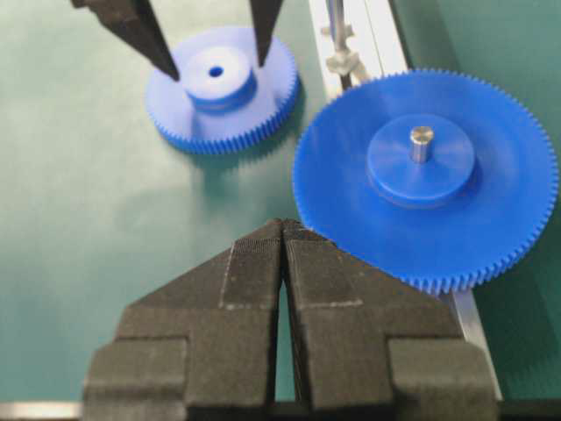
[request] Estimate, in the real 3D scene, the distance from the shaft at <344, 60> to the spot at pixel <145, 278>. Answer in a sentence.
[reply] I get 207 mm.
[request] How far is the shaft at <344, 60> from me, looking through this camera? Tell me briefly.
[reply] Around 408 mm.
[request] How far does the spot at pixel <145, 278> lie from the point of view of this shot? Tell me briefly.
[reply] Looks like 381 mm.
